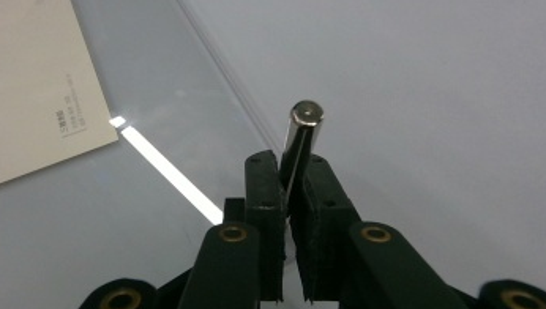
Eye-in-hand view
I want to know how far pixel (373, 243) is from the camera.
About 6.7 cm.
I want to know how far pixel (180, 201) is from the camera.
About 12.3 cm.
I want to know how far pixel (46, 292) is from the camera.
About 10.4 cm.
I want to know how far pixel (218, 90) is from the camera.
About 14.8 cm.
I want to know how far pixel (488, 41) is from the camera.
About 17.8 cm.
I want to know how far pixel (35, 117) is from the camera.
About 13.3 cm.
